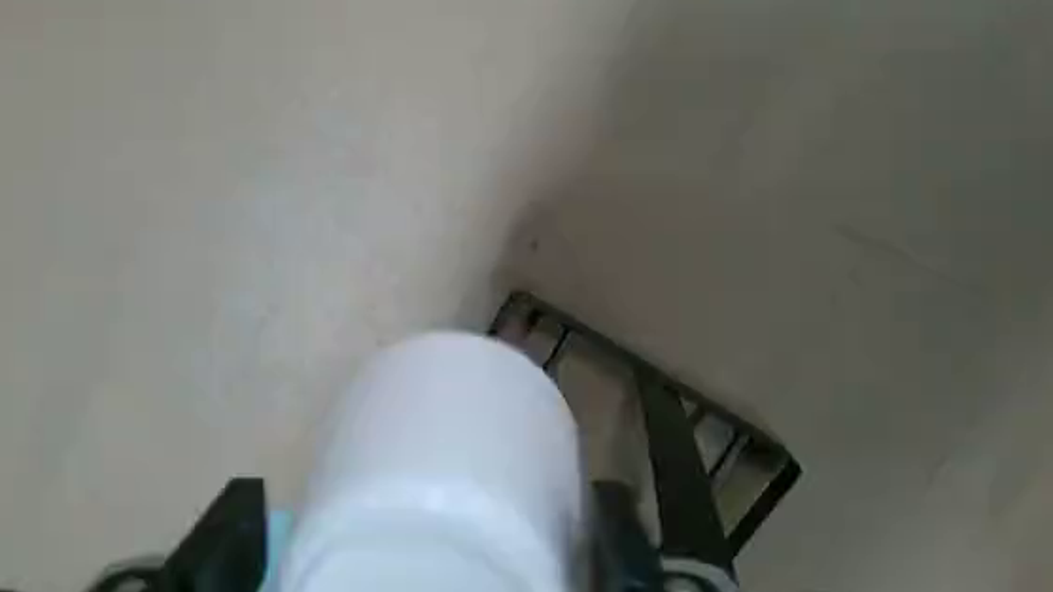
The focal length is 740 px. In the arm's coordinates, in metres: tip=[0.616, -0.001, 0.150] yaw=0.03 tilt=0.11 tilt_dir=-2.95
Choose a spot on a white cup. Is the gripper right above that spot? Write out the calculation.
White cup: at (431, 534)
Where the gripper would land: (431, 509)
Error right in the image ≈ 0.006 m
Error up in the image ≈ 0.012 m, after correcting for the viewing angle (in raw pixels, the point is below the landing spot)
Image right, in the arm's axes = (cos(yaw), sin(yaw)) = (cos(0.03), sin(0.03)) = (1.000, 0.030)
Image up, in the arm's axes = (-sin(yaw), cos(yaw)) = (-0.030, 1.000)
Move = error right * image right + error up * image up = 0.006 * (1.000, 0.030) + 0.012 * (-0.030, 1.000) = (0.006, 0.012) m
New position = tip + move = (0.616, -0.001) + (0.006, 0.012) = (0.622, 0.011) m
Distance to move = sqrt(0.006^2 + 0.012^2) = 0.013 m
Lined up (within 0.02 m)? 0.013 < 0.02, so yes
